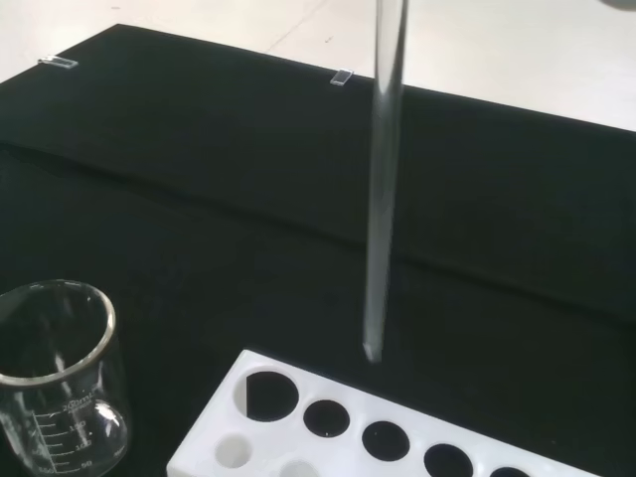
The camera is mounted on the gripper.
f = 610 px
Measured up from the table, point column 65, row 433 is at 5.0 cm.
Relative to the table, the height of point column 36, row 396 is 8.5 cm.
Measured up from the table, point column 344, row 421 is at 8.4 cm.
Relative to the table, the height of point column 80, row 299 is 8.8 cm.
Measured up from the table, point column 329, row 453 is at 8.8 cm.
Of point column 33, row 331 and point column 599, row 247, point column 33, row 331 is higher.
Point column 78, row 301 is 8.6 cm above the table.
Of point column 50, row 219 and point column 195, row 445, point column 50, row 219 is lower.
